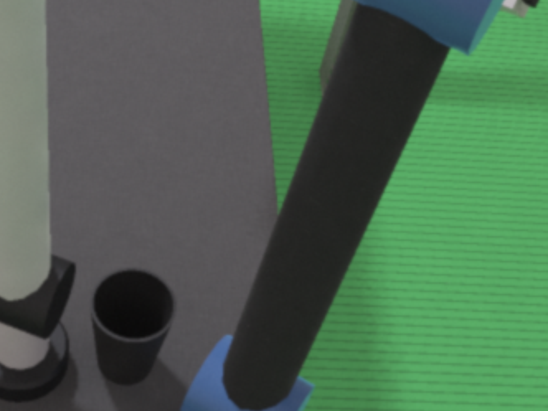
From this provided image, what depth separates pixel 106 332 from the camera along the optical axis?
3.200 feet

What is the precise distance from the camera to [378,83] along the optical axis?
67.4cm

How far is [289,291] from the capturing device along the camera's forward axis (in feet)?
2.67

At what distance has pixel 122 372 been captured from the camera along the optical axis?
1.04m

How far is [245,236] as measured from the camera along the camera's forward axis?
1.21 metres

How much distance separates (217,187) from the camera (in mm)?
1242
